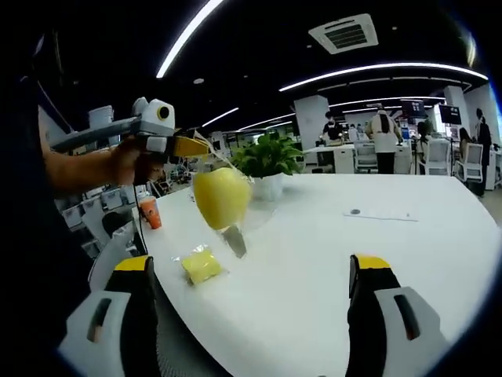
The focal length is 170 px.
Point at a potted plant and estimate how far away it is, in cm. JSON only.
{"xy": [263, 161], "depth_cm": 74.8}
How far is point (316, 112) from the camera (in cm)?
486.7
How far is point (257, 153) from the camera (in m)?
0.773
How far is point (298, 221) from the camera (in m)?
0.584
